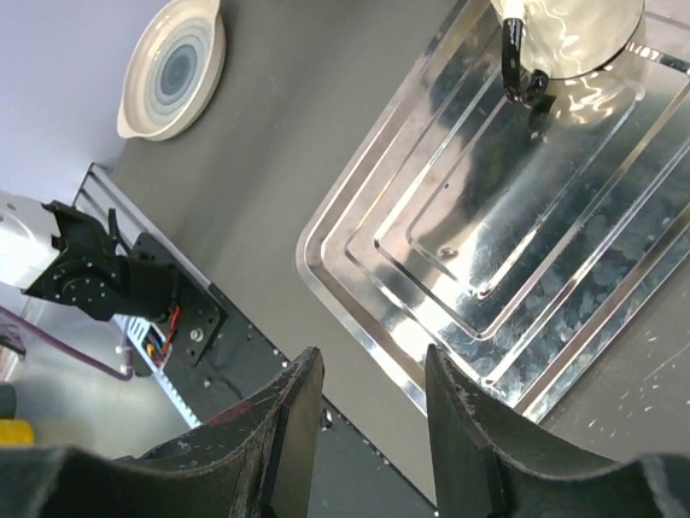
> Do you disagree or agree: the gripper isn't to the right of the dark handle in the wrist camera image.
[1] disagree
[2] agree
[2] agree
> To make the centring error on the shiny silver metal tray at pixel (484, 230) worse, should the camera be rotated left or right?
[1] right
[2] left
[2] left
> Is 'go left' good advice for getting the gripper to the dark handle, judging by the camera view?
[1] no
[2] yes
[1] no
